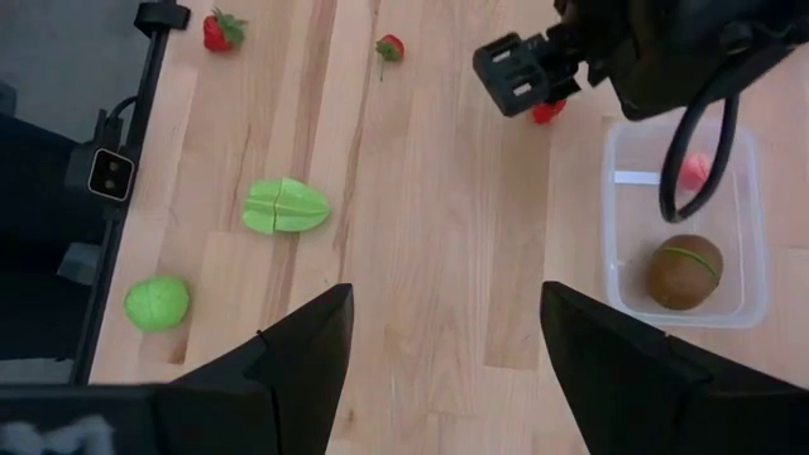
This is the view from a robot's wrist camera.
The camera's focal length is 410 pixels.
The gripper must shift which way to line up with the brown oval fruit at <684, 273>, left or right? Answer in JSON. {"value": "right"}
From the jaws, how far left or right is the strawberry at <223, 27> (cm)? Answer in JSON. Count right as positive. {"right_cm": -20}
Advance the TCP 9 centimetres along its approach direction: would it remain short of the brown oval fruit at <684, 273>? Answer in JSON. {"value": true}
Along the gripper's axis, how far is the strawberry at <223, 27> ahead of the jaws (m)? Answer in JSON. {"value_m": 0.36}
